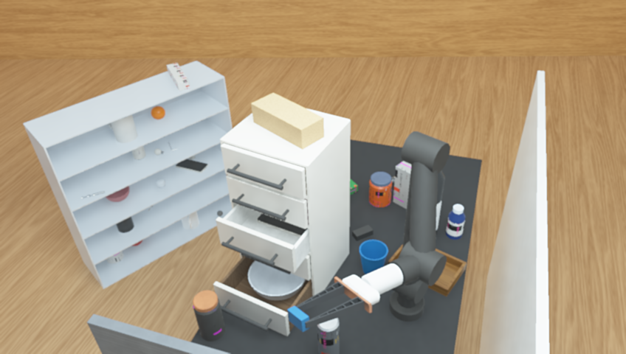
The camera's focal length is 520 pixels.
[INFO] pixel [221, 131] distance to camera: 8 ft
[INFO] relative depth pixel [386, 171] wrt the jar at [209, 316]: 2 ft
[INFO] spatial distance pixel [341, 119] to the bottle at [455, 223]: 2 ft
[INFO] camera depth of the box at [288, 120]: 4 ft
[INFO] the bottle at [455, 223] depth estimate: 5 ft
